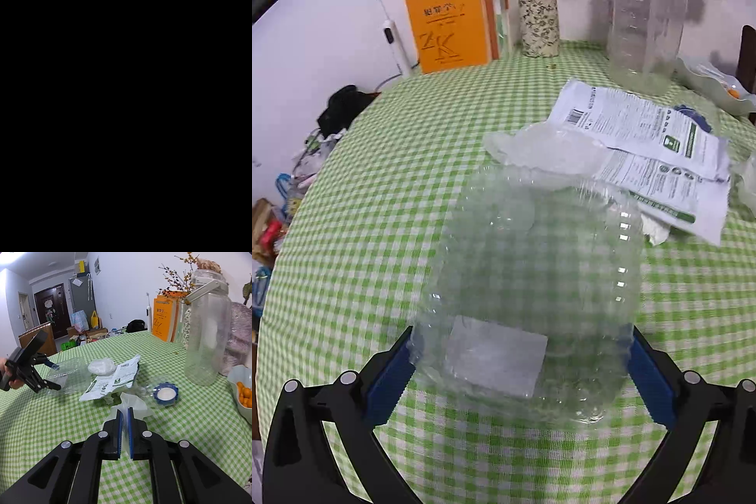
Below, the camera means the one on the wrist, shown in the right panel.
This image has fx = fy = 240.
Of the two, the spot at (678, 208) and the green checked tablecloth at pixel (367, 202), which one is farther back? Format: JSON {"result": "green checked tablecloth at pixel (367, 202)"}
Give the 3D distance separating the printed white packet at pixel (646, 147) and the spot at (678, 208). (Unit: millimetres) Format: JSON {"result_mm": 59}
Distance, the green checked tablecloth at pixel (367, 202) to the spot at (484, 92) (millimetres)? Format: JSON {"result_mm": 210}
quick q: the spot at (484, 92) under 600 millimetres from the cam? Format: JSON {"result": true}
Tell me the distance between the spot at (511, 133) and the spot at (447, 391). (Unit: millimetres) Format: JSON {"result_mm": 222}
